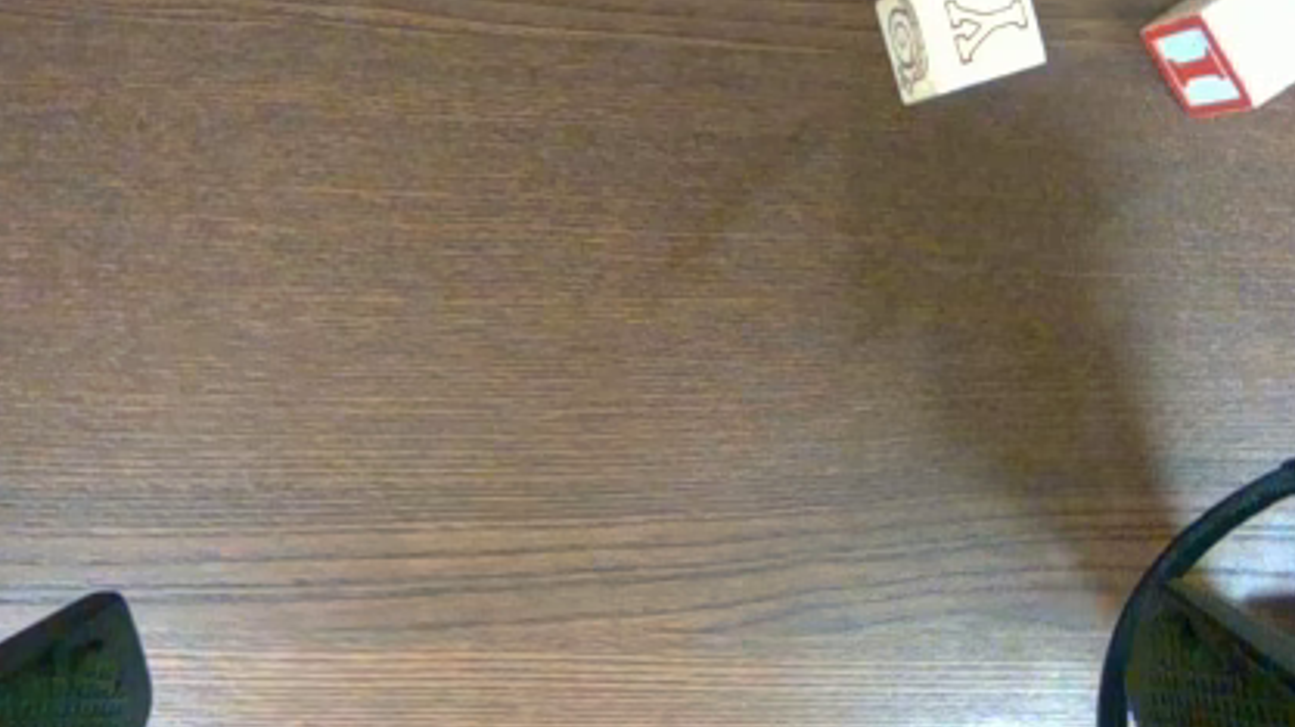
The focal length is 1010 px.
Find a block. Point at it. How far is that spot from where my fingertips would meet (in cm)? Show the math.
Where the fingertips would meet: at (635, 645), depth ≈ 9.5 cm
Block: at (964, 35), depth ≈ 25.9 cm
Forward = object depth - fingertip depth = 25.9 - 9.5 = 16.4 cm
Right of the fingertips ≈ 8.3 cm
Down from the fingertips ≈ -9.9 cm
Distance = √(forward² + right² + down²) = √(16.4² + 8.3² + (-9.9)²) = 20.9 cm
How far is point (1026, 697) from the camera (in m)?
0.304
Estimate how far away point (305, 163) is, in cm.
27.9
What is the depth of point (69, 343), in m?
0.278
